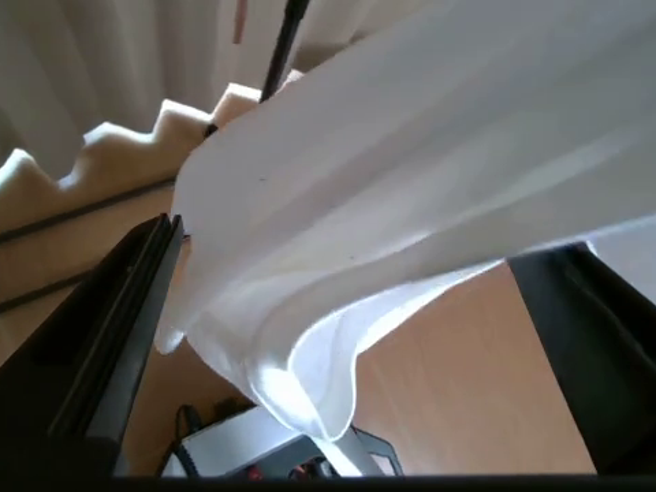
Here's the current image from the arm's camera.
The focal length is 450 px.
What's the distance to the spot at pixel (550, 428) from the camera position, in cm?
140.8 cm
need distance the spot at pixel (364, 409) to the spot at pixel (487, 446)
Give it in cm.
40.4 cm
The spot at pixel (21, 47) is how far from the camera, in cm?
73.0 cm
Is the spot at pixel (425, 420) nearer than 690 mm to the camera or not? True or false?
false
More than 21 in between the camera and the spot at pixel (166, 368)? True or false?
true
